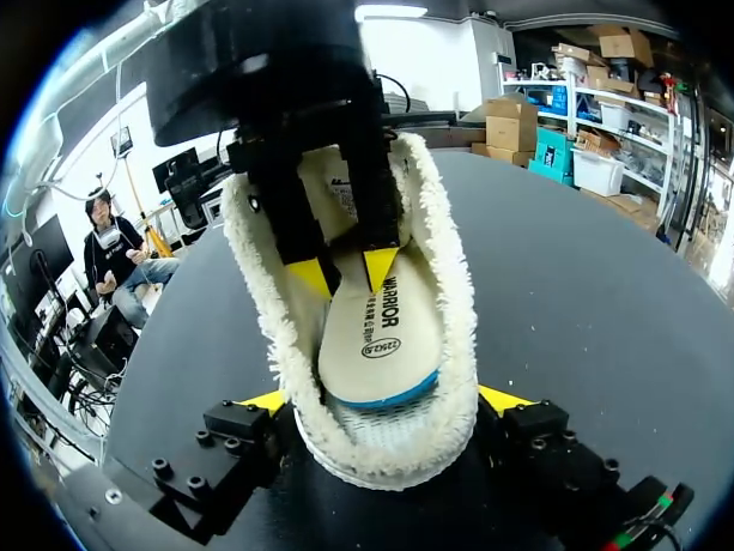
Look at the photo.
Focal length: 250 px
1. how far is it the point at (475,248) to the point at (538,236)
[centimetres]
7.9 centimeters
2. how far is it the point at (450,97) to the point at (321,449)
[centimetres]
336.5 centimeters
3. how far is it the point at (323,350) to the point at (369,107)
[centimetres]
10.7 centimeters
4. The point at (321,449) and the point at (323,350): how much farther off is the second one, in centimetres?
4.6 centimeters
